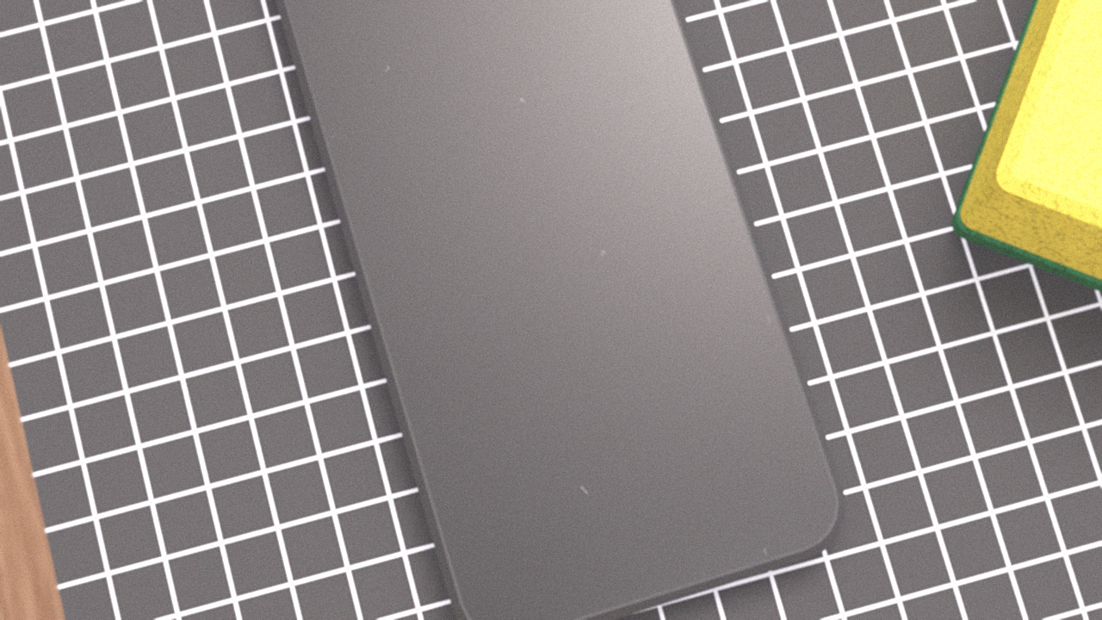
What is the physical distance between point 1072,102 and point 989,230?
0.030 meters

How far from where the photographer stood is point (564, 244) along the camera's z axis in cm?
30.8

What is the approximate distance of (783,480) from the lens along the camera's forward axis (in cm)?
30.1

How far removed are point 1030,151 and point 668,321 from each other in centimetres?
6.6

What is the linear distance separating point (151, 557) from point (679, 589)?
90 mm

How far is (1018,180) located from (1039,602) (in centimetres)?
7.4

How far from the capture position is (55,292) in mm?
315

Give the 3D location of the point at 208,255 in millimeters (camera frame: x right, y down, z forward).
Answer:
(-60, -10, 316)

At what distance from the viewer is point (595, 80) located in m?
0.314

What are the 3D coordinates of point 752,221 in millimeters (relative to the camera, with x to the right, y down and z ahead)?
(35, -15, 311)

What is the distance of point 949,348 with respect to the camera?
0.314 m

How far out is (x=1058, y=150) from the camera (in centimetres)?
28.3

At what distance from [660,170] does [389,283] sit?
51mm

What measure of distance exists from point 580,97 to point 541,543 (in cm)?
7.7

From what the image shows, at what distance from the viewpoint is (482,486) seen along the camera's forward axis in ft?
0.986

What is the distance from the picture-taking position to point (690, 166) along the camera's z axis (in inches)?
12.24

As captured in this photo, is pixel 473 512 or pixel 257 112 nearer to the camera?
pixel 473 512

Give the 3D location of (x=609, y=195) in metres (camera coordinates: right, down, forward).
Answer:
(0.010, -0.020, 0.310)

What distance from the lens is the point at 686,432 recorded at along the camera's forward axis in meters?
0.302

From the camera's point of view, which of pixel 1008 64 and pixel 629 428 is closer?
pixel 629 428
